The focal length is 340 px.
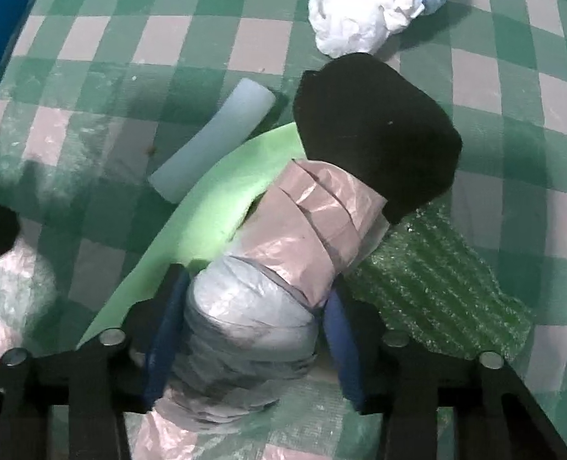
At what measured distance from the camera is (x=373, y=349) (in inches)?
3.06

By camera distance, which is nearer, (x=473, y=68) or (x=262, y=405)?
(x=262, y=405)

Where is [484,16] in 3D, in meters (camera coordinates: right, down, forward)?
(0.124, -0.120, 0.145)

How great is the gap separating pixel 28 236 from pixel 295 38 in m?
0.191

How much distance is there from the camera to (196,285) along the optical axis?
0.338ft

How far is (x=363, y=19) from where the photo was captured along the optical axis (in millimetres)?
126

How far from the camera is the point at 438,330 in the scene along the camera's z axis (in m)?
0.126

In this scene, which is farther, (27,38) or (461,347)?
(27,38)

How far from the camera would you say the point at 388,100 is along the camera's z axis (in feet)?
0.334

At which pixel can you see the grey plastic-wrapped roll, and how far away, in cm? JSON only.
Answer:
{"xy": [268, 290], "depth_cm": 9.7}

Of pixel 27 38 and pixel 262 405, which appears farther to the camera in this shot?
pixel 27 38

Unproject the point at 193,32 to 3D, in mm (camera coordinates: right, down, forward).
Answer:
(-50, -111, 164)

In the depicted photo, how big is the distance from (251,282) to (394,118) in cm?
6.7

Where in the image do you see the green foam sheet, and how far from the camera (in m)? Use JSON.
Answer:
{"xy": [207, 213], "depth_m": 0.127}

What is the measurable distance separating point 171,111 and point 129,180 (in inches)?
1.67

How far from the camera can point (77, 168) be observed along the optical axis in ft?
0.532

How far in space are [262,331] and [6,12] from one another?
0.323 m

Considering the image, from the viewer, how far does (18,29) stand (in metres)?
0.181

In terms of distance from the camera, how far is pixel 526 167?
0.141 meters
